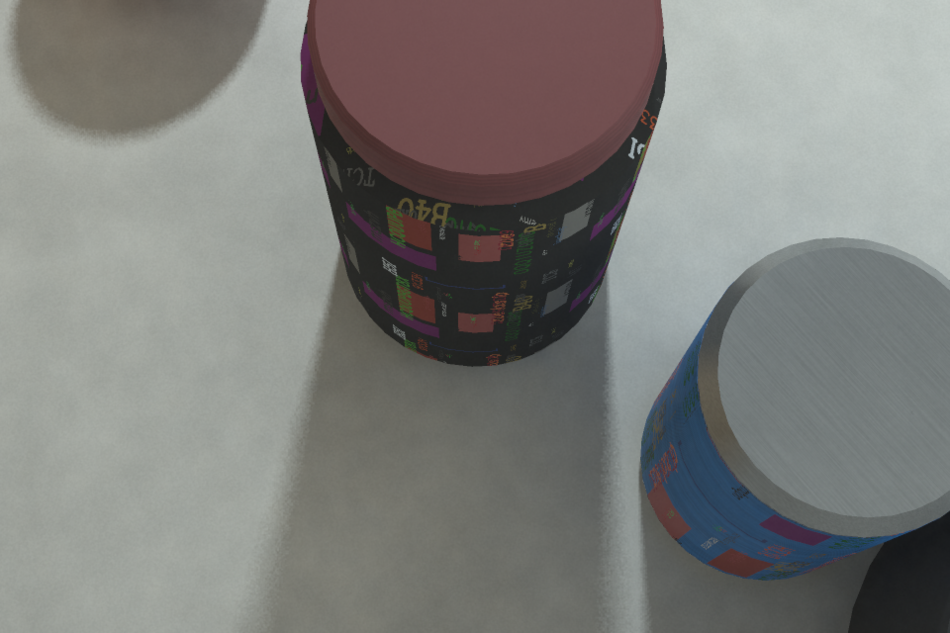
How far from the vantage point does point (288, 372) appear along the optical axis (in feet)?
1.39

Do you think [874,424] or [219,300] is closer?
[874,424]

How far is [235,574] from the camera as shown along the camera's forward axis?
0.40m

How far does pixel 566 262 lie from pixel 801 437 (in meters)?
0.07

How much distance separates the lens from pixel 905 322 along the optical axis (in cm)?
31.6

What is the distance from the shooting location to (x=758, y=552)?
35.3 centimetres

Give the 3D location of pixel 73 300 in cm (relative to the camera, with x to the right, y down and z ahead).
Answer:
(-13.1, -0.5, 42.9)

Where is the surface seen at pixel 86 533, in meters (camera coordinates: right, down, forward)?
(-0.120, 0.067, 0.407)

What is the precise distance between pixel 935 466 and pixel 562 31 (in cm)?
13.2

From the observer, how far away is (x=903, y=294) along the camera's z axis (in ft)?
1.04

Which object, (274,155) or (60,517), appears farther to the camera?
(274,155)

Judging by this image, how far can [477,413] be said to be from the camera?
0.42 metres

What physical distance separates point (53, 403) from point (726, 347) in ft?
0.73

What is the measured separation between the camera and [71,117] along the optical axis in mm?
448

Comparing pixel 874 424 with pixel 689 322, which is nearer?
pixel 874 424

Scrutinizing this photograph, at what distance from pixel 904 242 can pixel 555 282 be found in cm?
15.0

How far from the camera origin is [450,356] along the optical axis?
410 mm
